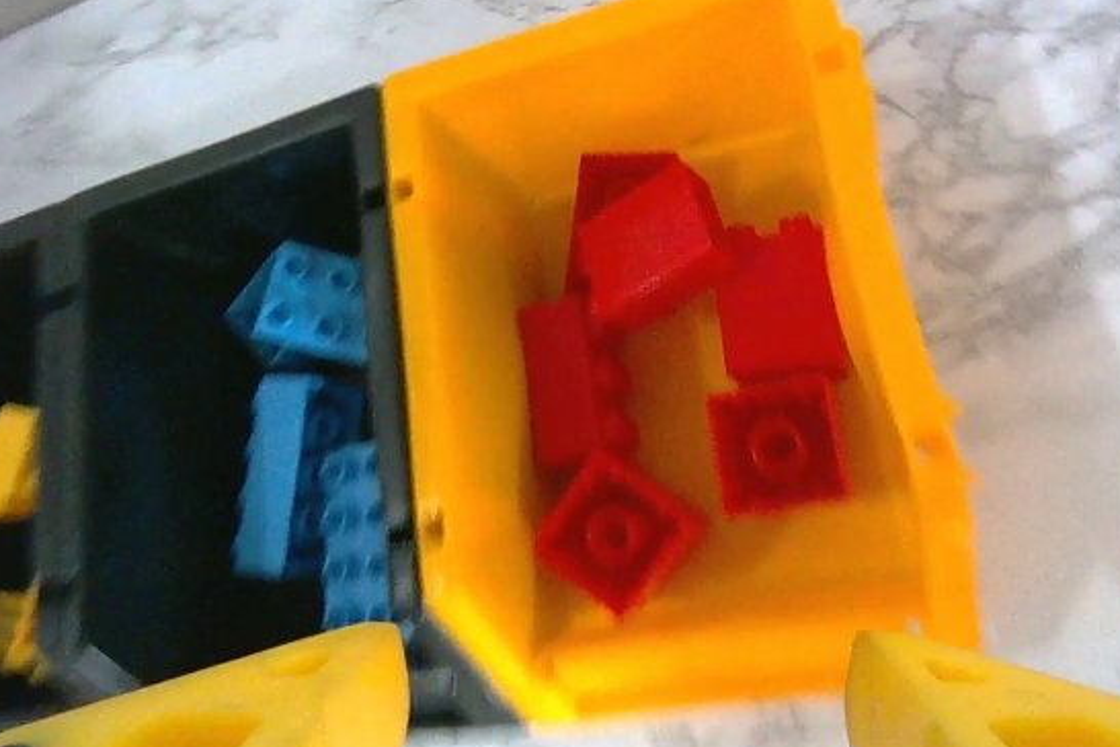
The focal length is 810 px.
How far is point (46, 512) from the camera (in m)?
0.234
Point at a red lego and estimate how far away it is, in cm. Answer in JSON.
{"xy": [616, 534], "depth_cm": 21.7}
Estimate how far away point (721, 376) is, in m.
0.253
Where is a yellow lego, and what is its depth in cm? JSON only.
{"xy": [1, 495], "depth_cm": 28.3}
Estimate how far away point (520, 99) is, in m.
0.222
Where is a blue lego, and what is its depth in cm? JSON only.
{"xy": [298, 310], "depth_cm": 26.1}
